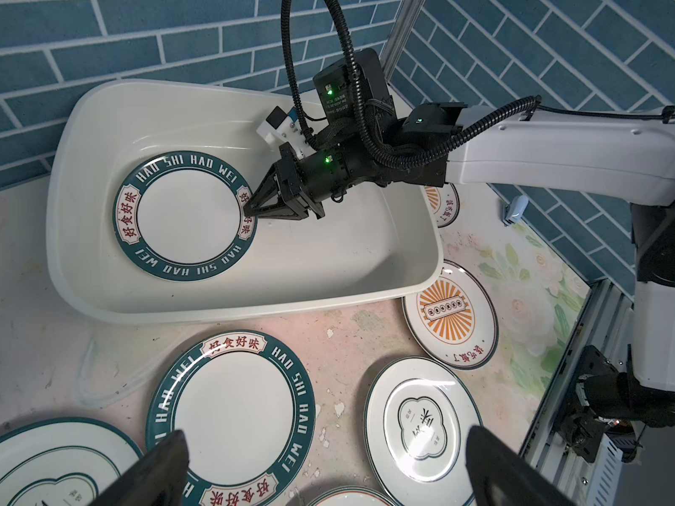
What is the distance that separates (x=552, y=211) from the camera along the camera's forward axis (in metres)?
0.701

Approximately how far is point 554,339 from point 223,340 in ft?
1.933

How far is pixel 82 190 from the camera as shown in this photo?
0.322 meters

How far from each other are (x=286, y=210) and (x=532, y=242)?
0.582 metres

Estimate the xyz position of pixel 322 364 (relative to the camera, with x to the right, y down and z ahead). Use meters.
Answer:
(-0.022, 0.144, 0.378)

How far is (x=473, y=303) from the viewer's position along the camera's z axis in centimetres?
51.6

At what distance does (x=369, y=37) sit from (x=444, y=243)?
1.617 ft

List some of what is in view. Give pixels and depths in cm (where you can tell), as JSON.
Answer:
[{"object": "green-lettered plate", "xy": [185, 216], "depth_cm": 39.9}, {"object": "cream plastic bin", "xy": [238, 302]}]

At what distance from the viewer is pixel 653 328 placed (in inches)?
12.31

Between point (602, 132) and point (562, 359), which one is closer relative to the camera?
point (602, 132)

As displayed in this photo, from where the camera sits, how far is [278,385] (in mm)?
342

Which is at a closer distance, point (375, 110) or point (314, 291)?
point (375, 110)

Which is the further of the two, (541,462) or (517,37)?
(517,37)

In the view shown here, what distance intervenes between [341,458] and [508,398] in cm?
29.5

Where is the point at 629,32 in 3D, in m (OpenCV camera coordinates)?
(0.477, -0.336, 0.522)

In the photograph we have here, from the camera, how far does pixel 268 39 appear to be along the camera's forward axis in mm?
509

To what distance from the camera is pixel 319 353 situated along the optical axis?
15.07 inches

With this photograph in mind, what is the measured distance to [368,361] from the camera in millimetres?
403
